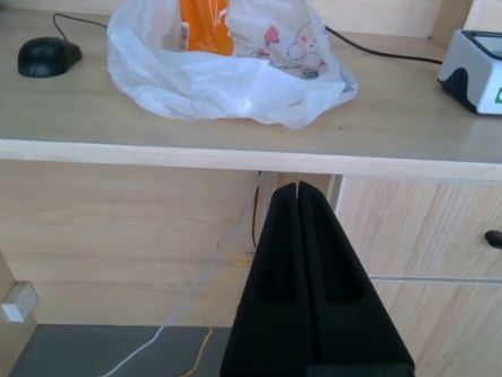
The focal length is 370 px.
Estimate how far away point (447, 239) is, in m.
0.37
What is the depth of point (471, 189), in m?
0.33
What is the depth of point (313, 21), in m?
0.44
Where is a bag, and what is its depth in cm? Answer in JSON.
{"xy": [232, 68], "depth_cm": 25.5}
